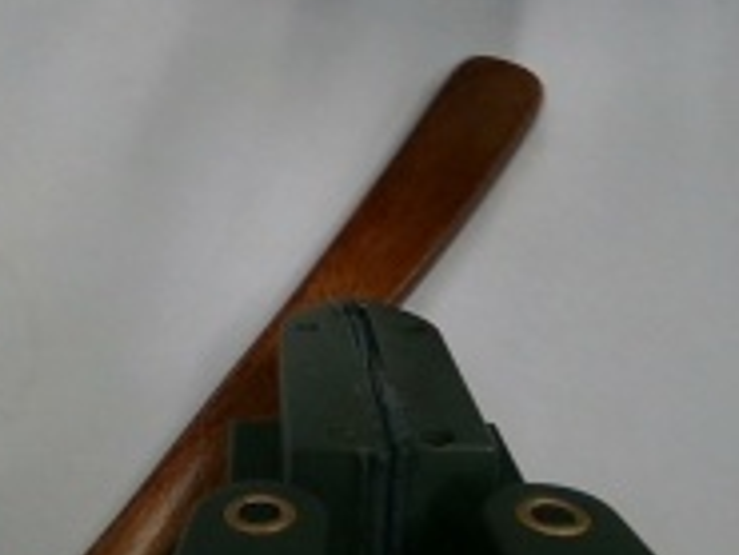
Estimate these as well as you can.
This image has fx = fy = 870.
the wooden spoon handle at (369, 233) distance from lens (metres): 0.125
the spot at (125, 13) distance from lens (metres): 0.146
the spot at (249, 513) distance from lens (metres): 0.067
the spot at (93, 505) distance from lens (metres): 0.103
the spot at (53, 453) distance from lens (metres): 0.106
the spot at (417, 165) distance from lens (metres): 0.135
